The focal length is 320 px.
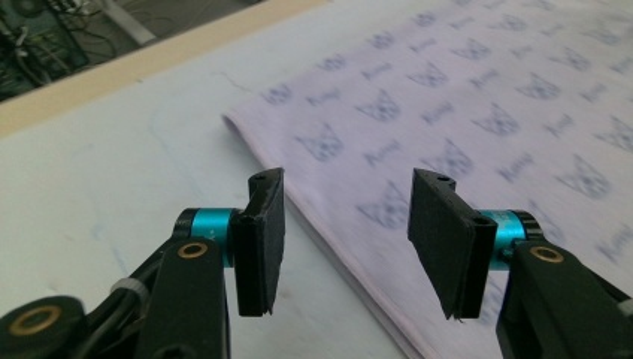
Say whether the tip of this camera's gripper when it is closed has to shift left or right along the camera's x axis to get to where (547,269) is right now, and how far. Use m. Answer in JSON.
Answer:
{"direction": "right", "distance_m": 0.035}

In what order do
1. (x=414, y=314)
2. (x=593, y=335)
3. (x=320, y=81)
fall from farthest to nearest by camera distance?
1. (x=320, y=81)
2. (x=414, y=314)
3. (x=593, y=335)

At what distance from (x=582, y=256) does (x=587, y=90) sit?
161 mm

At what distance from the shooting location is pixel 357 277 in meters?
0.166

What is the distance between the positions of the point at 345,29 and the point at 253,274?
11.01 inches

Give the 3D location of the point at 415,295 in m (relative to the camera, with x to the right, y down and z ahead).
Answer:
(0.050, 0.058, 0.161)

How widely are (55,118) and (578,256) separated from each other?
13.72 inches

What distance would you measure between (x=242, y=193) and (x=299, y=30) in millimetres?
180

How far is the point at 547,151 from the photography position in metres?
0.216

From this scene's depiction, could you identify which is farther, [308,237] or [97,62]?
[97,62]

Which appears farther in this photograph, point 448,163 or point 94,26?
point 94,26

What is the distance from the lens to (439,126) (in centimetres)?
22.8

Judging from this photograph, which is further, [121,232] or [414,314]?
[121,232]

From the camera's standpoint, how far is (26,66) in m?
1.117

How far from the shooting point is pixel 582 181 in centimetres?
20.1

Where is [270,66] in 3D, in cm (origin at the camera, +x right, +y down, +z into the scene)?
(-3.6, -9.3, 26.8)

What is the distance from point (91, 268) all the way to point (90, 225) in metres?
0.028

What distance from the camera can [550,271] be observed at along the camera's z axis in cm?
6.2

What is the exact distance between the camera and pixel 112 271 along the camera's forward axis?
0.169 meters

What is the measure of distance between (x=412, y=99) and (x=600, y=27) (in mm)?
236

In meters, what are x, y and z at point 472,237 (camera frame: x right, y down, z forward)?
(0.035, 0.013, 0.071)

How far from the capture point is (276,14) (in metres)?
0.320

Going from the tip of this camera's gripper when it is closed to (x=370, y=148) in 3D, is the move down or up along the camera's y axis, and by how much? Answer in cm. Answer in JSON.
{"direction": "up", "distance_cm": 2.7}

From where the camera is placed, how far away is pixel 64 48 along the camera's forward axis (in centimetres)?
121.3

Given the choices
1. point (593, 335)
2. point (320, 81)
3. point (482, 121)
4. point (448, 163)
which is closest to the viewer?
point (593, 335)

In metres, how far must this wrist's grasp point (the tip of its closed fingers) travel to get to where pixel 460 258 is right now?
0.046

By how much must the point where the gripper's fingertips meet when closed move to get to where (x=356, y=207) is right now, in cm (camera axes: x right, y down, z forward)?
(1.3, 1.0, 7.8)
